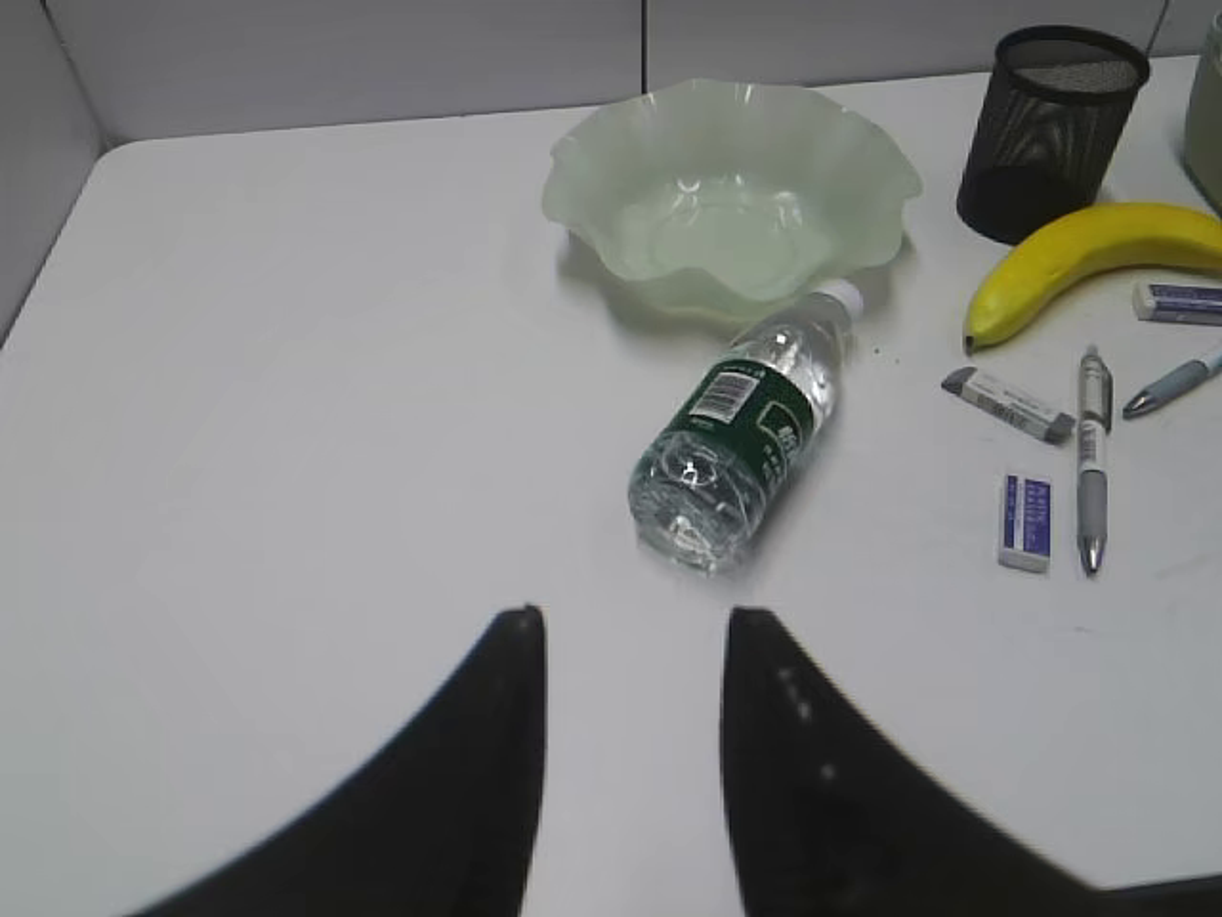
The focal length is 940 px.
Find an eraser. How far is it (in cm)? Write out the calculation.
Pixel: (1024, 549)
Endpoints: (1002, 522), (1049, 524)
Size in pixels = √((1049 - 1002)² + (524 - 522)²) = 47 px
Real size ≈ 2.0 cm
Distance from the camera = focal length · real size / size in pixels = 940 · 2.0 / 47 = 40.0 cm
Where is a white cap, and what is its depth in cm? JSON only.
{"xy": [842, 291], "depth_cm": 48.3}
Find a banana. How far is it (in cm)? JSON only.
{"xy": [1104, 237], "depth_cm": 52.5}
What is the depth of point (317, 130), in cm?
68.0
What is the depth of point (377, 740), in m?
0.369
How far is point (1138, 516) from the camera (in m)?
0.431
